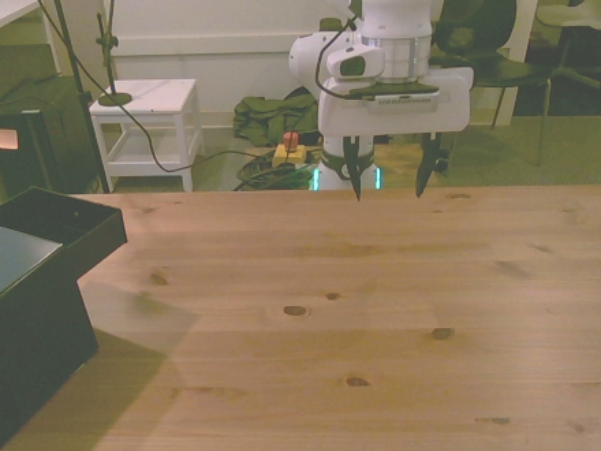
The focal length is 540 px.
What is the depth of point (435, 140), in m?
0.720
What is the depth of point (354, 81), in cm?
67.2
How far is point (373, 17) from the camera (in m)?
0.639
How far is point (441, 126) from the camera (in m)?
0.703
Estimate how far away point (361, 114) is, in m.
0.698
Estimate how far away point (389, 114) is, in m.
0.697
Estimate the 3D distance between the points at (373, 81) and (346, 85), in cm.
3.6
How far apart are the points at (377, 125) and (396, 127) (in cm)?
2.6
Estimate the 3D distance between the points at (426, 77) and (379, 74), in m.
0.069
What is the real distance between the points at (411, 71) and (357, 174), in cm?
15.6
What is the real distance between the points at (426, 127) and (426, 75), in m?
0.070
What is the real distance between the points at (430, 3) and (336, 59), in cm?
12.6
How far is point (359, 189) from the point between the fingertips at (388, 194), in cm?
4.7
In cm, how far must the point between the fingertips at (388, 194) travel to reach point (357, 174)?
6.2
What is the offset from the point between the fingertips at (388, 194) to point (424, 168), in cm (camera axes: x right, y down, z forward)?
4.2, -3.4, -3.0
